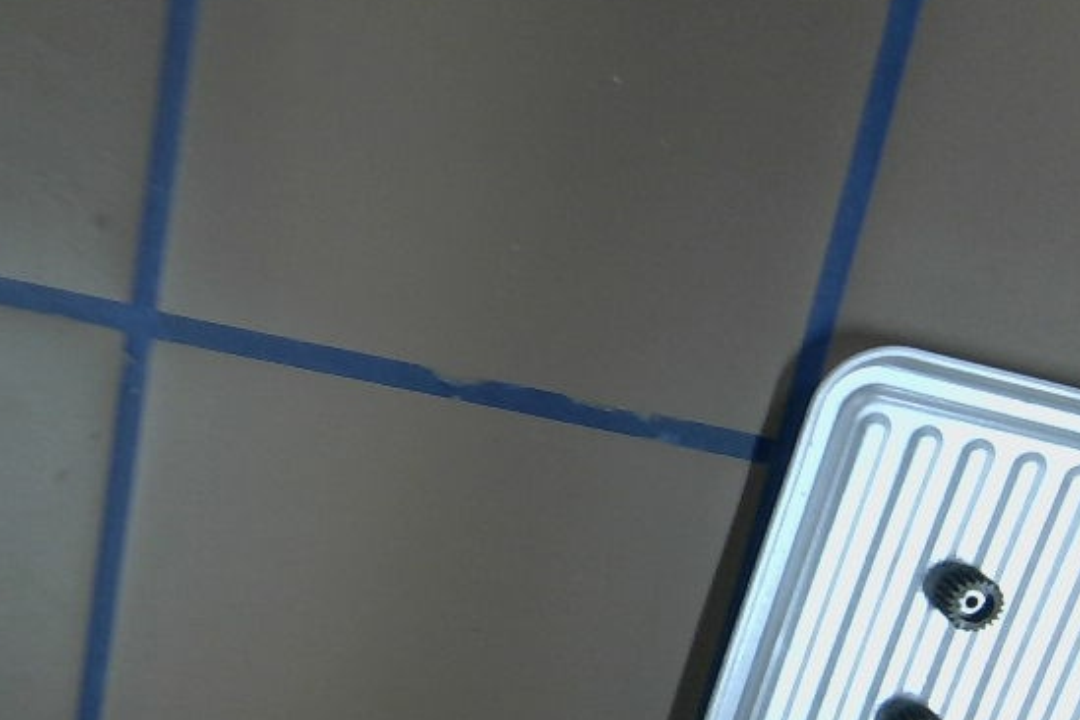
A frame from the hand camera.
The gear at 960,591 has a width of 19mm.
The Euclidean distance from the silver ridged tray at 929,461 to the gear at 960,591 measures 49mm.
